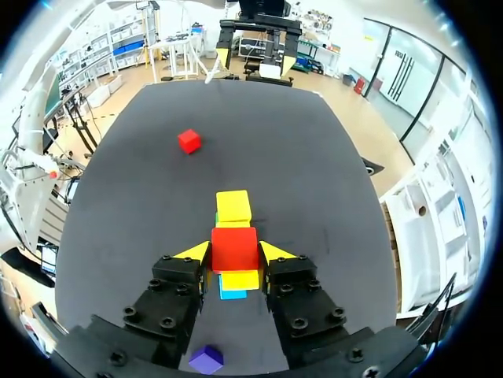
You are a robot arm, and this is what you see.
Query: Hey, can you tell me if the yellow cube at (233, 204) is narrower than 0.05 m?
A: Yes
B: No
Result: A
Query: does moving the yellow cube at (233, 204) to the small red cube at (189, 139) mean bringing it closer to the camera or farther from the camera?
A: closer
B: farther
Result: B
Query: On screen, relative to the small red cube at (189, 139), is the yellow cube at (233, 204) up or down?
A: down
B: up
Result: A
